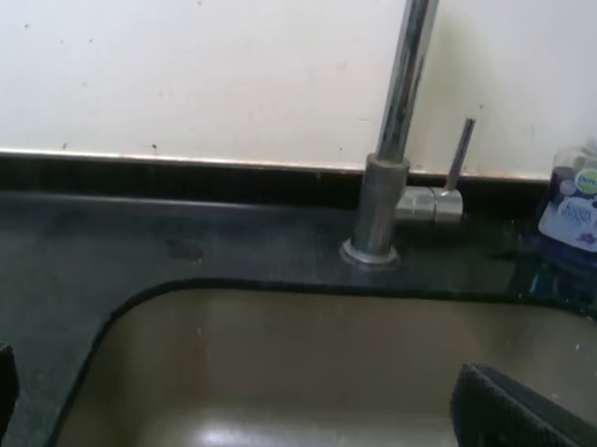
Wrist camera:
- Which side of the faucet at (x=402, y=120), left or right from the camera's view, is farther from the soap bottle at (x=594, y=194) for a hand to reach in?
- Left.
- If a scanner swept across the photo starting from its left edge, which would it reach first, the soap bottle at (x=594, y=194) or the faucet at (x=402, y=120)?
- The faucet.
